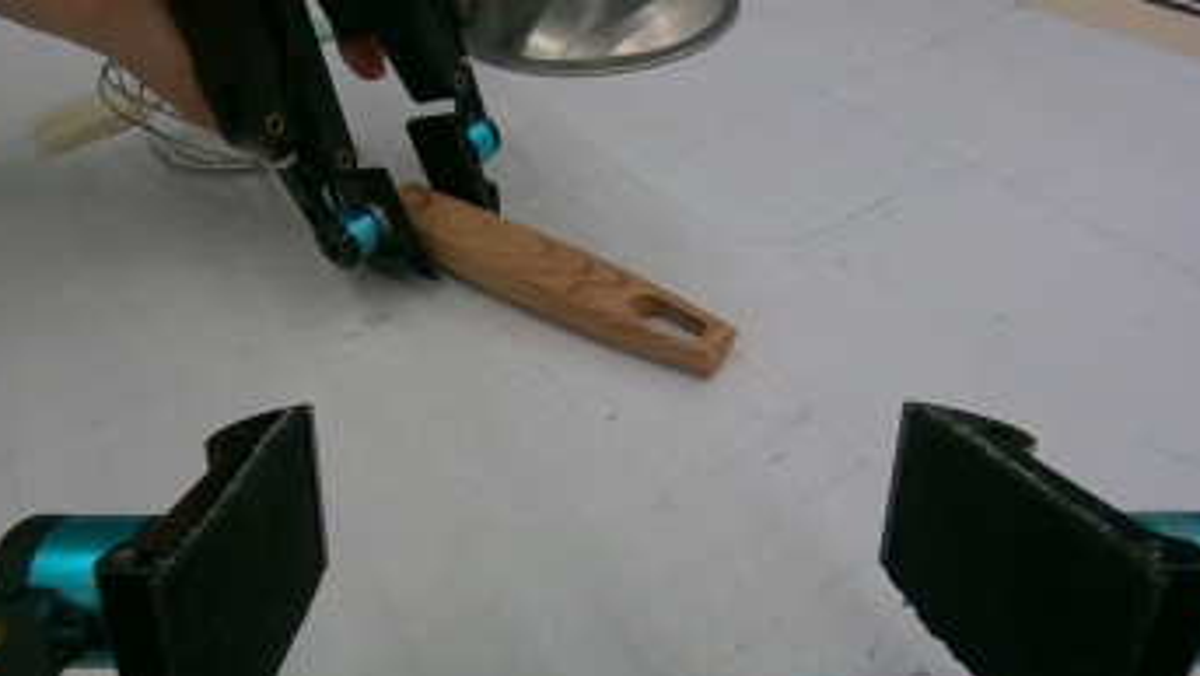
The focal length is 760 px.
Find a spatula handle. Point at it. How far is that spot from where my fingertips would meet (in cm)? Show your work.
Where the fingertips would meet: pixel (586, 463), depth ≈ 11.2 cm
Spatula handle: pixel (484, 250), depth ≈ 23.2 cm
Forward = object depth - fingertip depth = 23.2 - 11.2 = 12.0 cm
Right of the fingertips ≈ -2.1 cm
Down from the fingertips ≈ -5.8 cm
Total distance = √(forward² + right² + down²) = √(12.0² + (-2.1)² + (-5.8)²) = 13.5 cm
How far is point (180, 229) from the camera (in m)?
0.28
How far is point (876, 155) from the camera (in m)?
0.28
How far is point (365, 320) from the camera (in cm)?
24.2
